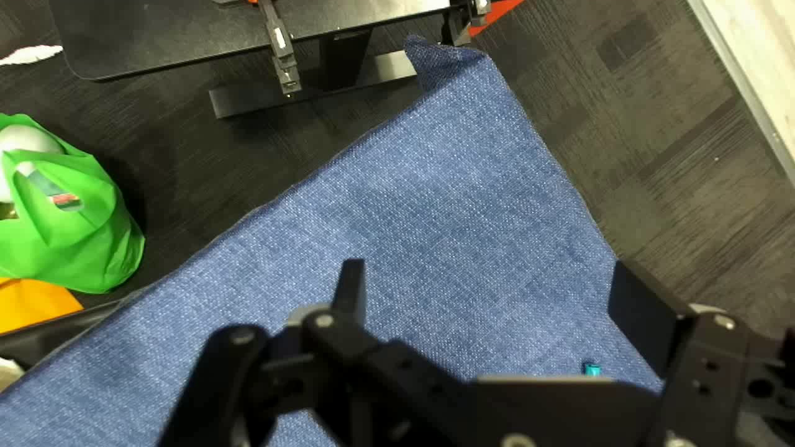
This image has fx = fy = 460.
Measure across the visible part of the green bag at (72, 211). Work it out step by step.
Physical size ≈ 31.1 cm
Edges: (72, 146), (72, 290)
Size in pixels = 290 − 146 = 144 px
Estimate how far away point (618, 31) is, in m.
1.315
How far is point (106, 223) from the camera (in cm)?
92.9
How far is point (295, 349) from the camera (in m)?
0.112
